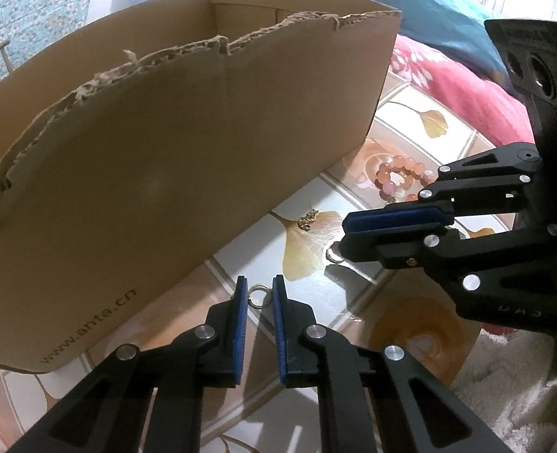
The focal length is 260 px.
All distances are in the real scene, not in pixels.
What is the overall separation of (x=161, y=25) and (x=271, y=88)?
22.0 centimetres

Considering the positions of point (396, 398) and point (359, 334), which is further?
point (359, 334)

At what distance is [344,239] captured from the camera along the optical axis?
0.410ft

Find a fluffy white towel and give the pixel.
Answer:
[515,392]

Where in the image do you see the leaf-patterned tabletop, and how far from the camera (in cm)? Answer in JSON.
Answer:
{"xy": [299, 413], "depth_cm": 9.7}

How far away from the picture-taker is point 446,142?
0.200m

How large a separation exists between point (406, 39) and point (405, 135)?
0.946 ft

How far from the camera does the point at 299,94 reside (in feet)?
0.314

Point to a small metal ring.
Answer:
[258,291]

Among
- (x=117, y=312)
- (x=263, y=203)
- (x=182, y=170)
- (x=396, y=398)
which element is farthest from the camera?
(x=263, y=203)

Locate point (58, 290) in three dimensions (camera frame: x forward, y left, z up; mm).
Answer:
(64, 79, -24)

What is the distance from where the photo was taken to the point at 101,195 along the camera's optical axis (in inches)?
2.32

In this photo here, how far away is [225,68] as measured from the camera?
0.062m

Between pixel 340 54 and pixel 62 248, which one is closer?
pixel 62 248

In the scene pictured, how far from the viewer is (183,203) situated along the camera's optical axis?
91mm

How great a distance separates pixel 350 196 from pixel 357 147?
0.054 metres

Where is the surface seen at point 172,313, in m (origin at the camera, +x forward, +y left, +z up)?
(0.120, 0.055, -0.046)

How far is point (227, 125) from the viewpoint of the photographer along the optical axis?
80 millimetres

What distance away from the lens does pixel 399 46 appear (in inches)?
11.59

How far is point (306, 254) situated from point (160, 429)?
0.380 feet

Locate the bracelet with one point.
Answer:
(398,177)
